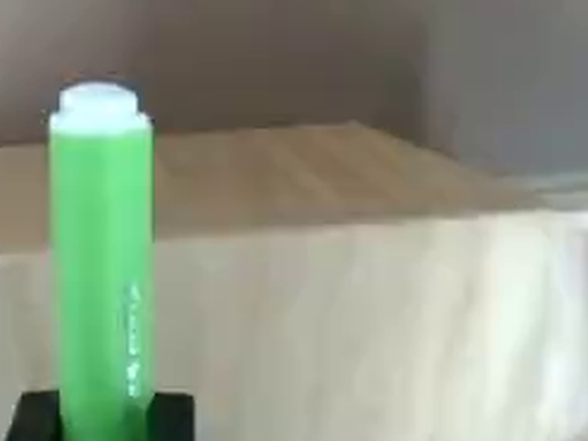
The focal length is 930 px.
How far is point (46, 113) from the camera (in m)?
0.495
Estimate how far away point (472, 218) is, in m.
0.322
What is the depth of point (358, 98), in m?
0.515
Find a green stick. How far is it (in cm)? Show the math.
Position in the image: (103, 270)
Edges: (58, 390), (148, 390)
Size in the image = 148 - 58 = 90 px
Physical size: about 1.4 cm
Depth = focal length * physical size / size in the image = 930 * 1.4 / 90 = 14.5 cm
